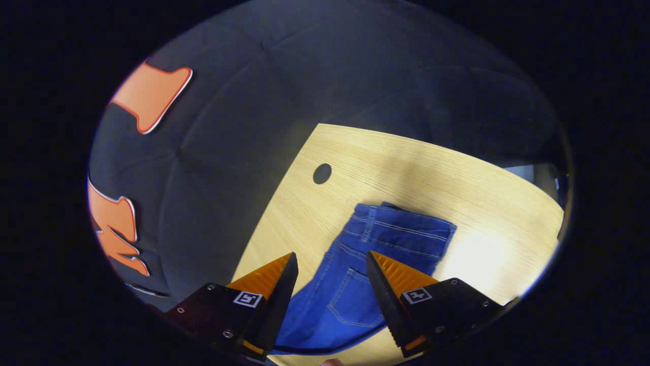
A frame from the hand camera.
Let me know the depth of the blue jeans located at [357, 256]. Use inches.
9.3 inches
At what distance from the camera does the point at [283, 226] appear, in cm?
39.8 centimetres
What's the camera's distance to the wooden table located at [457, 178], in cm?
18.7 centimetres
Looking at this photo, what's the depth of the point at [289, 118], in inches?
15.8 inches
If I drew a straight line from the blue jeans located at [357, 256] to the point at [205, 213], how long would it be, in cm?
37.0 centimetres
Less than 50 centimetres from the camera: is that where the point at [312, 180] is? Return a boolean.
true
